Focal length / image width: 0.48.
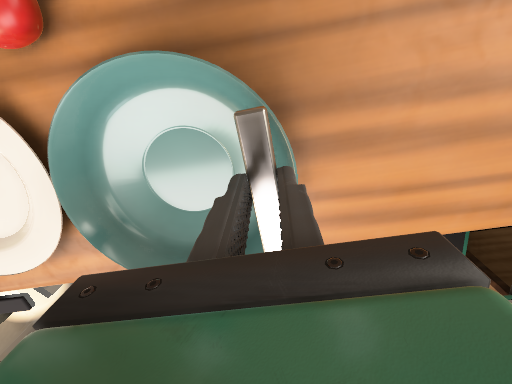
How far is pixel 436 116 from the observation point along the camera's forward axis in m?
0.24

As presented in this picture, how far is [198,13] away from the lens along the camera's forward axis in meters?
0.22

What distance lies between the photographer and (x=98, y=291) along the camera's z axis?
0.244 feet

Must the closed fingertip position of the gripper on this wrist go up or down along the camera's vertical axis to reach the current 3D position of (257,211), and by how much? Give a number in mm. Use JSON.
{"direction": "down", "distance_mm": 19}

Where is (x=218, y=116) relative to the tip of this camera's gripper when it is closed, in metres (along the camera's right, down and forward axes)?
(-0.041, -0.066, 0.053)

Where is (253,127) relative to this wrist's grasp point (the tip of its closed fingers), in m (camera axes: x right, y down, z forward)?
(-0.008, -0.037, -0.020)

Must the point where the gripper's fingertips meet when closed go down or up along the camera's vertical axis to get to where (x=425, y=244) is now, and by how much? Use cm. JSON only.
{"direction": "down", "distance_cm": 1.8}

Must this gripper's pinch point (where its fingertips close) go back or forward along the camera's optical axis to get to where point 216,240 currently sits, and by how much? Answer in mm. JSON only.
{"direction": "back", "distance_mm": 79}

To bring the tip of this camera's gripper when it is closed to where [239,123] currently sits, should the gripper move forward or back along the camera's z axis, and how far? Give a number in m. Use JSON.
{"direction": "back", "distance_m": 0.021}

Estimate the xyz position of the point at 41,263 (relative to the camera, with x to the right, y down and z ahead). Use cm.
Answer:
(-26.7, 8.9, 31.8)

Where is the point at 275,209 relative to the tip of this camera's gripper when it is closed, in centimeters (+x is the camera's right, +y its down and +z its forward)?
(0.8, 1.8, 0.4)

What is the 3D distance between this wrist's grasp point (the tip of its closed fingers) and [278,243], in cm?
4.9

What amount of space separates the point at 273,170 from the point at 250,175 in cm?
1.6

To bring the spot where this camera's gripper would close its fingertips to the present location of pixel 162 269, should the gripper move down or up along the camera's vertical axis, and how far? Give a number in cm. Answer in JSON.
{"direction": "down", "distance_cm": 2.8}

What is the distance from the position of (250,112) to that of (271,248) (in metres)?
0.10

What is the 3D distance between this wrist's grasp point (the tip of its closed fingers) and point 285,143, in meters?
0.04

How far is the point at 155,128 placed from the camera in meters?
0.25

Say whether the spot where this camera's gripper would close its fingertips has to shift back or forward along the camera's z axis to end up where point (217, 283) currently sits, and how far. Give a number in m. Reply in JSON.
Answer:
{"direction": "back", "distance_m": 0.118}

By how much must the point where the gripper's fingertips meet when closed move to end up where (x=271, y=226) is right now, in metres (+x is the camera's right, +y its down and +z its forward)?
(0.006, 0.031, 0.010)

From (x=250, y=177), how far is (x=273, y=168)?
0.057 feet
